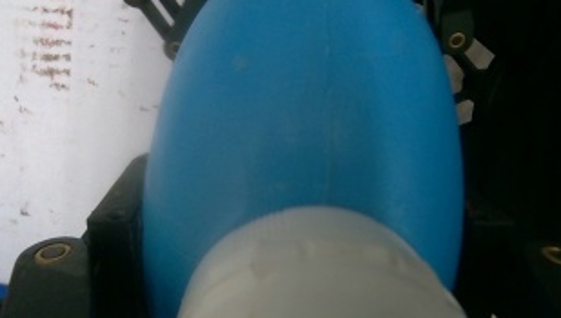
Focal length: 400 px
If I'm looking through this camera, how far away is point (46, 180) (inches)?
11.8 in
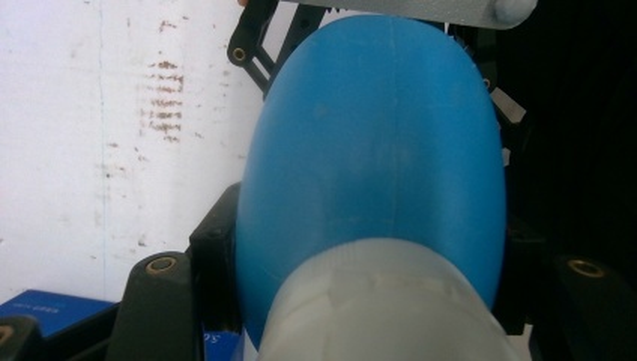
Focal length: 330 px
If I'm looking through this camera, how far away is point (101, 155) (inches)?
11.9 in
